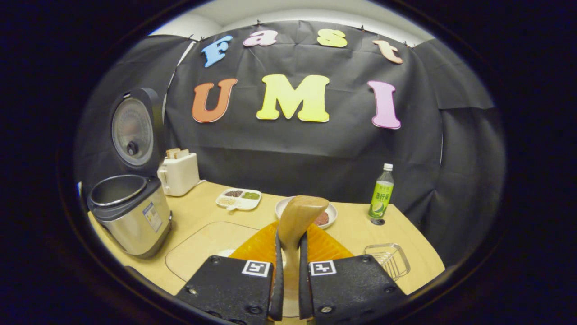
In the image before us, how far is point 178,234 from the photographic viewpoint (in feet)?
0.863

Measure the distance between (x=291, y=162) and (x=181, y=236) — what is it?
0.562 m

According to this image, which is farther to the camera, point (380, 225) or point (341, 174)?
point (341, 174)

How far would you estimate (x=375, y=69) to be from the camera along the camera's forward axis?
53.5 cm

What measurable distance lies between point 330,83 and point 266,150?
0.501 meters

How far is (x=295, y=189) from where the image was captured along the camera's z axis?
70.7 cm

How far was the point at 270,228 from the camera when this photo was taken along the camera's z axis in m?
0.121

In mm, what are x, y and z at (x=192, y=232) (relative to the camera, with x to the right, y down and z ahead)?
(-261, 205, 290)

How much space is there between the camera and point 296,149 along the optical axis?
2.211 feet

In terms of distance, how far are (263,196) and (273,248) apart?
0.517 meters

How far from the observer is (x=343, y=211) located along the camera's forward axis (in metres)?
0.490

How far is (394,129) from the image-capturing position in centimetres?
57.9

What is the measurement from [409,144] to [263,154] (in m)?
0.771

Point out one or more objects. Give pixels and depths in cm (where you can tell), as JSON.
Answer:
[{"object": "white toaster", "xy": [178, 174], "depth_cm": 45.2}, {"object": "clear basket", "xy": [387, 259]}, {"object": "wooden spoon", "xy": [301, 214], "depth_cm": 9.7}, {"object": "pale board", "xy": [212, 245], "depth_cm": 26.2}, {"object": "green bottle", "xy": [382, 193], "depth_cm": 38.5}, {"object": "cooker", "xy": [129, 212]}]

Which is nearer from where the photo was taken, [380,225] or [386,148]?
[380,225]

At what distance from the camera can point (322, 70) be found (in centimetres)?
60.1

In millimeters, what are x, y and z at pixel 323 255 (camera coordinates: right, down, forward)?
(23, 68, 78)

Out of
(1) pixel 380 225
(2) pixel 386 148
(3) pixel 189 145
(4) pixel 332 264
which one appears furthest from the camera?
(3) pixel 189 145
